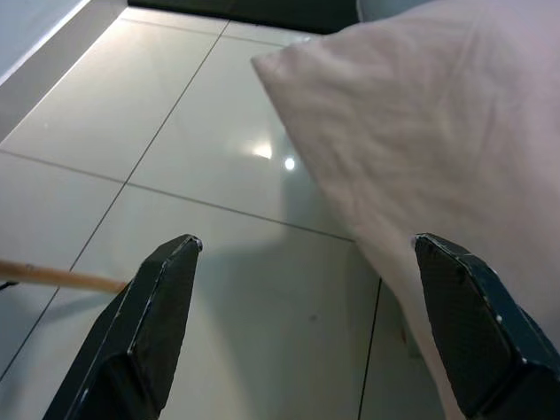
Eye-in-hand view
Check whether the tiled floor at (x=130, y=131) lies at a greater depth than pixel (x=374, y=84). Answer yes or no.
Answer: yes
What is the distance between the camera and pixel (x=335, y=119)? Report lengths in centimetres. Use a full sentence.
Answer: Pixel (x=335, y=119) appears at a camera distance of 28.8 cm.
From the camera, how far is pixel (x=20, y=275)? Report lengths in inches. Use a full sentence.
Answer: The z-distance from the camera to pixel (x=20, y=275) is 19.3 in.
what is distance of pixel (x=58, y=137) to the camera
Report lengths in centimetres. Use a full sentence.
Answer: Pixel (x=58, y=137) appears at a camera distance of 90.6 cm.
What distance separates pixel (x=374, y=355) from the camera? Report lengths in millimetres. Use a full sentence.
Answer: Measured from the camera, pixel (x=374, y=355) is 630 mm away.
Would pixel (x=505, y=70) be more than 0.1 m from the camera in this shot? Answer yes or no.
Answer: yes
